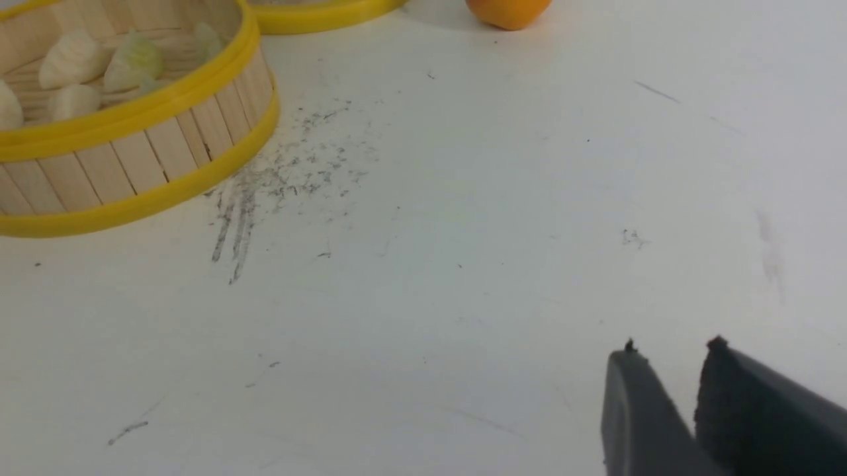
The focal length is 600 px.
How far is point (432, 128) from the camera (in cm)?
40.2
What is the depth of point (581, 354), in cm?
26.0
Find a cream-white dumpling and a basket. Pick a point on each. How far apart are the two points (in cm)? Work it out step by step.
Cream-white dumpling: at (75, 63), depth ≈ 41.5 cm
Basket: at (104, 167), depth ≈ 32.5 cm
Gap across the image ≈ 10.9 cm
Depth gap = 41.5 - 32.5 = 9.0 cm
Straight-line distance = √(gap across the image² + depth gap²) = √(10.9² + 9.0²) = 14.1 cm
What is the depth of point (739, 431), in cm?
9.3
